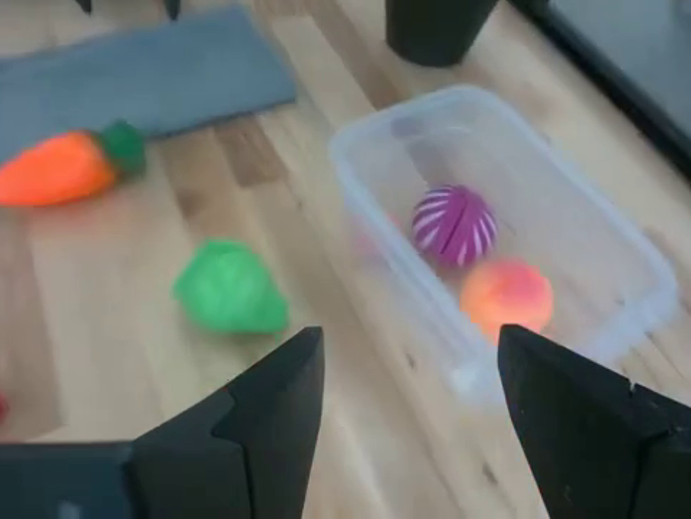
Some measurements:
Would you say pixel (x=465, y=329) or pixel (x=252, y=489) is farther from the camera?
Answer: pixel (x=465, y=329)
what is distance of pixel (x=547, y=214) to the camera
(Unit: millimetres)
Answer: 286 mm
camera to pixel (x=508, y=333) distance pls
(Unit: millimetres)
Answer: 101 mm
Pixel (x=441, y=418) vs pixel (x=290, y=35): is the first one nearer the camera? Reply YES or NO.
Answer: YES
